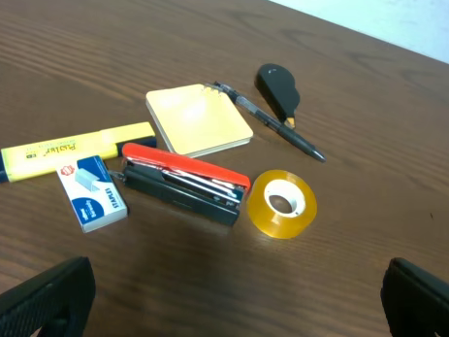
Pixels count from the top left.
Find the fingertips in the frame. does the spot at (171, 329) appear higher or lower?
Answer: Lower
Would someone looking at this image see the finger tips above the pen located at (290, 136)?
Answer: No
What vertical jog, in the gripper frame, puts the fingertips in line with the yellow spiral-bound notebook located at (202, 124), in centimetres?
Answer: Down by 2.6 cm
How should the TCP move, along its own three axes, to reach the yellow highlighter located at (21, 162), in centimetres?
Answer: Left by 15.0 cm, down by 2.5 cm and forward by 12.6 cm
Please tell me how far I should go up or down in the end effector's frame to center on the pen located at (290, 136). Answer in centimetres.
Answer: Down by 4.6 cm
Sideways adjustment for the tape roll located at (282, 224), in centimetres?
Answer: Right by 3.6 cm
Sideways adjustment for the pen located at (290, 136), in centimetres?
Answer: Right by 5.6 cm
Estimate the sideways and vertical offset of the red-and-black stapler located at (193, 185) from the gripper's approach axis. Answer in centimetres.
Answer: Left by 3.2 cm and down by 5.0 cm
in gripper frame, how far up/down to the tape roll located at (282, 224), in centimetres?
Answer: Down by 7.8 cm
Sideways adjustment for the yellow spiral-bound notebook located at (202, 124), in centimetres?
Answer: Left by 3.1 cm
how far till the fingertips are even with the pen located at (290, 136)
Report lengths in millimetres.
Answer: 231 mm
